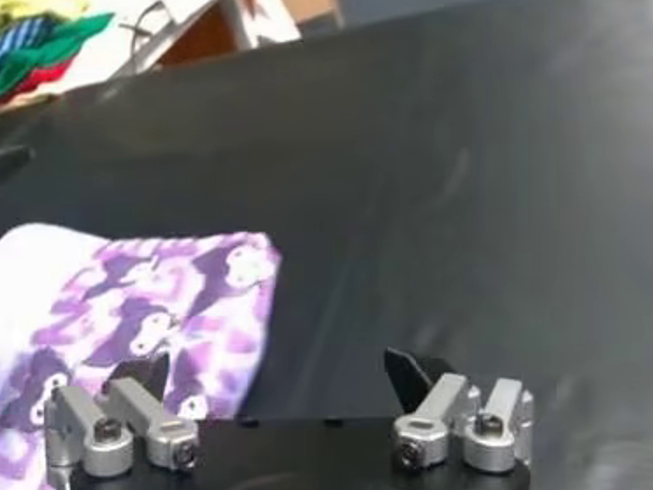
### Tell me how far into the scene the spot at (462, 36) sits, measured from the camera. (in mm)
497

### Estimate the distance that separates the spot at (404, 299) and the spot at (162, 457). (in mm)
185

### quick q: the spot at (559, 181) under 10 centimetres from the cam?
no

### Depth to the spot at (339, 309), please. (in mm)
314

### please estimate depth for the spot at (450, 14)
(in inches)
20.9

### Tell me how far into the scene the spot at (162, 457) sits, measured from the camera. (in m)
0.142

